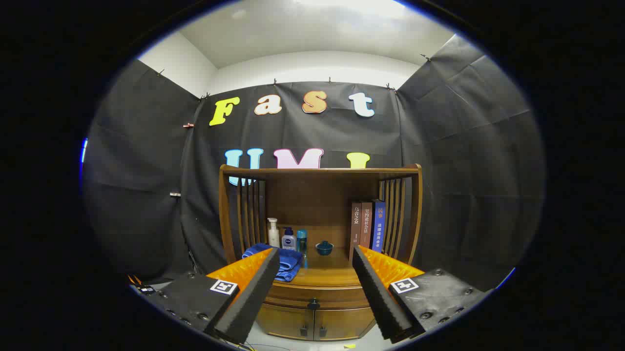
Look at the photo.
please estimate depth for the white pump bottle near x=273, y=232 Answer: 0.607 m
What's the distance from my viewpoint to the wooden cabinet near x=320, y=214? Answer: 0.733 m
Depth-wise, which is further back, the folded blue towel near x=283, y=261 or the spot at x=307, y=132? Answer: the spot at x=307, y=132
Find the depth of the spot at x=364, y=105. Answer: 1.156 m
